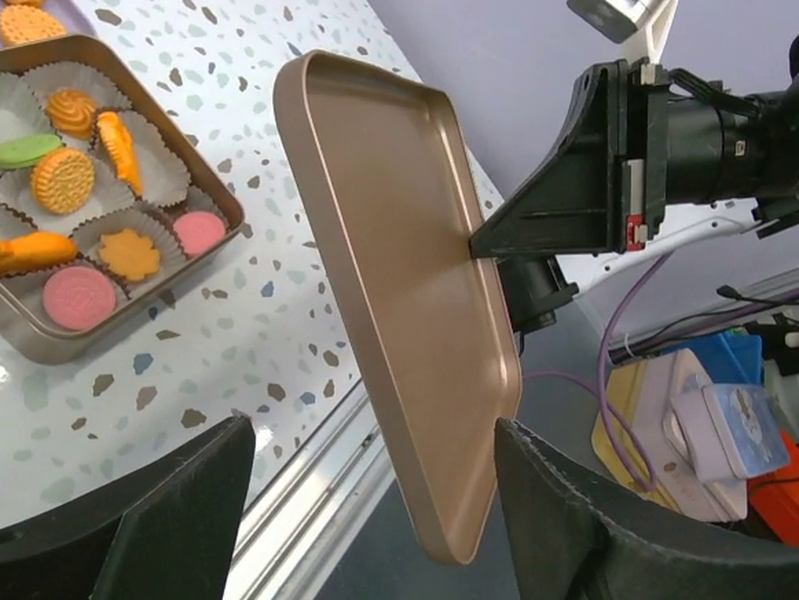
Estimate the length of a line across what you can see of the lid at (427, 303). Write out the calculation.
Real size ≈ 19.3 cm
Opposite edges: (345, 59), (492, 495)
Size in the image = sqrt((492 - 345)^2 + (495 - 59)^2) = 460 px
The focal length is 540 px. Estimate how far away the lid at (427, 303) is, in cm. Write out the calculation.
Distance from the camera = focal length * real size / size in the image = 540 * 19.3 / 460 = 22.7 cm
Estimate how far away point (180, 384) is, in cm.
41.8
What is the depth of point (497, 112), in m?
0.799
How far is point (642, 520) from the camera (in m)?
0.078
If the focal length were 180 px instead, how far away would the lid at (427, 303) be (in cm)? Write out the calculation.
Distance from the camera = focal length * real size / size in the image = 180 * 19.3 / 460 = 7.6 cm
